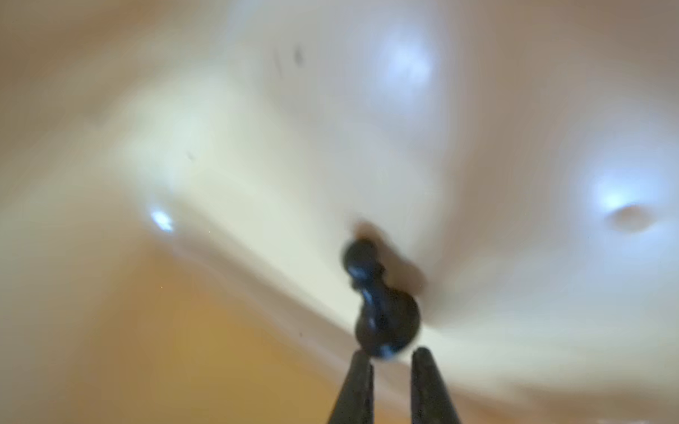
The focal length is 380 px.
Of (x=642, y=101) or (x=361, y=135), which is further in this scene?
(x=361, y=135)

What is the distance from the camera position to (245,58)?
0.07m

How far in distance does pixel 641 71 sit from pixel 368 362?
0.08 metres

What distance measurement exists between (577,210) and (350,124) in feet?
0.14

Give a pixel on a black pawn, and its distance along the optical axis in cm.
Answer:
(385,321), 10.1 cm

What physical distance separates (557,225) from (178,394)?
10.9 centimetres

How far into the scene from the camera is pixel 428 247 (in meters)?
0.08

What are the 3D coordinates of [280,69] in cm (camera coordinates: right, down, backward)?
(-1.0, -2.4, -6.5)

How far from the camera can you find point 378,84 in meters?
0.06

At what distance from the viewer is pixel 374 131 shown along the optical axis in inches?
2.63

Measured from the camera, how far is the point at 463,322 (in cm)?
10.1

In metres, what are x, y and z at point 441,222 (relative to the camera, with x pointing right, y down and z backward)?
(0.021, 0.002, -0.076)

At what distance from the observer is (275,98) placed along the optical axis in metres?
0.07

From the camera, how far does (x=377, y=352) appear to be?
104mm

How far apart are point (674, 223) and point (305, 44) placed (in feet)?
0.21

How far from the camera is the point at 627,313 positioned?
7.4cm
